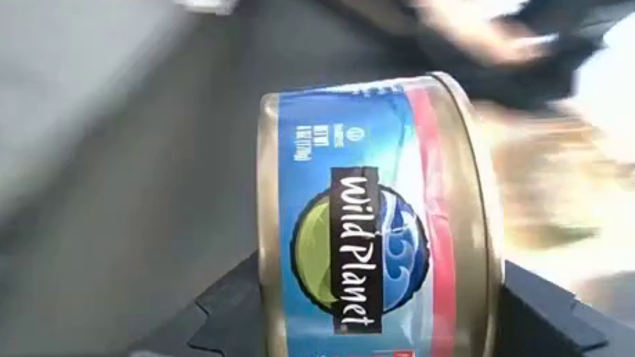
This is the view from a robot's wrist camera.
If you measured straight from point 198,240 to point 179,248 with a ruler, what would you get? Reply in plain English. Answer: I'd say 1.6 centimeters.
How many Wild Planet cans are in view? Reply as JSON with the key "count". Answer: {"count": 1}
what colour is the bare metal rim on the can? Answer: Gold
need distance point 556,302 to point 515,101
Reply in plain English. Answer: ~51.8 centimeters
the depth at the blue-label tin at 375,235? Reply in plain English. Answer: Its depth is about 7.8 centimeters.
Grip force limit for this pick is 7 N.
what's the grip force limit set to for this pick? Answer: 7 N
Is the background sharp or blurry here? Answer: The background is heavily blurred.
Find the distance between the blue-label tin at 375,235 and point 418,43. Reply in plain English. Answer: I'd say 50.2 centimeters.
